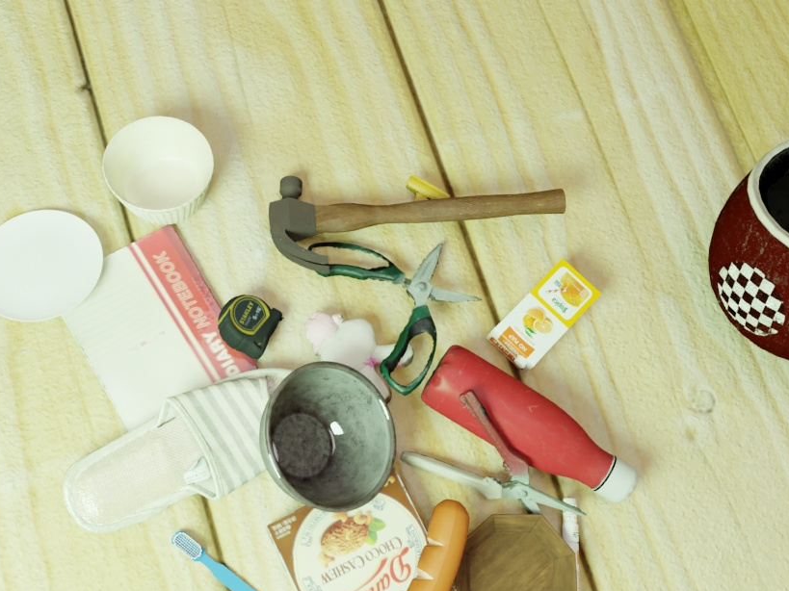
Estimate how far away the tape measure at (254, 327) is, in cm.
93.4
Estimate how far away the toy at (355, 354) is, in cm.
94.5
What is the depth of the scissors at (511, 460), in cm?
91.2
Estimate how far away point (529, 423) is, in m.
0.888
